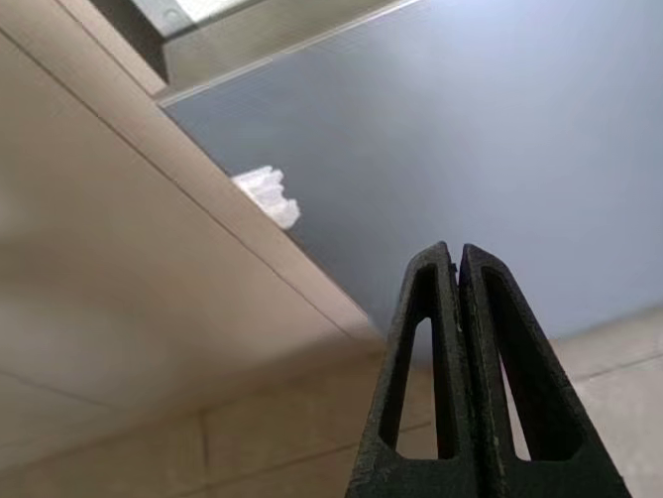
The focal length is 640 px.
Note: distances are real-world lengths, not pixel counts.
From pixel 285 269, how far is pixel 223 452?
53.8 centimetres

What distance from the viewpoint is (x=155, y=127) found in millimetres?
620

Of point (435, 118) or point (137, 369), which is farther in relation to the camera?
point (137, 369)

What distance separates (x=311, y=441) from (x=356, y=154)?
0.755 meters

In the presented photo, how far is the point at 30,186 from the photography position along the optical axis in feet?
2.170

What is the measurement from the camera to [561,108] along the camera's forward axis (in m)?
0.541

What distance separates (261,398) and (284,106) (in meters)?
0.853

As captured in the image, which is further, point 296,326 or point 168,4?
point 296,326

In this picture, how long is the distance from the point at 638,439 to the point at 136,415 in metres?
0.913

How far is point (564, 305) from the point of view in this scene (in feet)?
3.035

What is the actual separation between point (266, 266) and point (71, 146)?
0.986 feet

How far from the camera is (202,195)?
0.715 metres

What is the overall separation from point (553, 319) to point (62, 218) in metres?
0.694

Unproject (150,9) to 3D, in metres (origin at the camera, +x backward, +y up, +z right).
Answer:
(-0.492, 0.173, -0.130)

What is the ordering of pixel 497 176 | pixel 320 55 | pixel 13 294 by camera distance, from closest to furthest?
pixel 320 55 → pixel 497 176 → pixel 13 294

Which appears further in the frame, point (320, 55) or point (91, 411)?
point (91, 411)

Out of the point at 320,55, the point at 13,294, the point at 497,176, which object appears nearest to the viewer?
the point at 320,55

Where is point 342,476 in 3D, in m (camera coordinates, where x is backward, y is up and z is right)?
(-1.117, -0.404, 0.020)

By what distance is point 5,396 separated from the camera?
1081mm

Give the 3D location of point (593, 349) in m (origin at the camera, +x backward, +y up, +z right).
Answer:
(-1.052, -0.173, 0.451)

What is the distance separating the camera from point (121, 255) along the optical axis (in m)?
0.783

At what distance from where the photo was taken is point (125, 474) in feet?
4.262

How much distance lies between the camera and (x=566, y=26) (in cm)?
46.6
